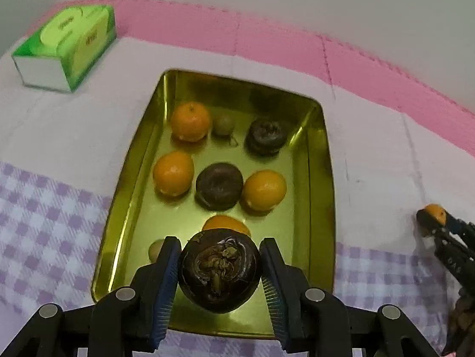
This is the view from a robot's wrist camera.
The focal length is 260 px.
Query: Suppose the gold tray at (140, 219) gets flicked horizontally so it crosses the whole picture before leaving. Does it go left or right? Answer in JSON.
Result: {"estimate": "right"}
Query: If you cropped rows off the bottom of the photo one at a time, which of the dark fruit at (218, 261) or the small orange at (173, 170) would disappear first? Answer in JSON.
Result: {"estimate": "the dark fruit"}
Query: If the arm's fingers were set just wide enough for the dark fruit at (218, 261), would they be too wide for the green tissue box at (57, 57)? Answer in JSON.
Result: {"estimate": "no"}
